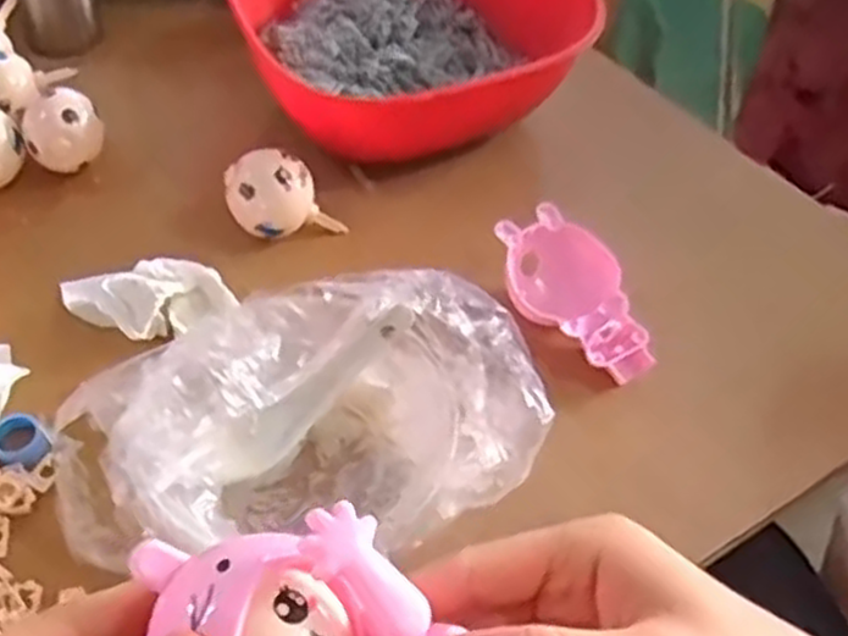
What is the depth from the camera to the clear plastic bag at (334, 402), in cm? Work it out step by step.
Edges: (55, 450), (549, 399)
Real size across the view ≈ 23.1 cm
Size in pixels = √((549 − 55)² + (450 − 399)²) = 497 px
Focal length ≈ 910 px
Depth = focal length × real size ÷ size in pixels = 910 × 23.1 ÷ 497 = 42.3 cm
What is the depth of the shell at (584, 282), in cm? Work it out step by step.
Edges: (500, 221), (649, 369)
Real size across the view ≈ 11.1 cm
Size in pixels = √((649 − 500)² + (369 − 221)²) = 210 px
Depth = focal length × real size ÷ size in pixels = 910 × 11.1 ÷ 210 = 48.1 cm
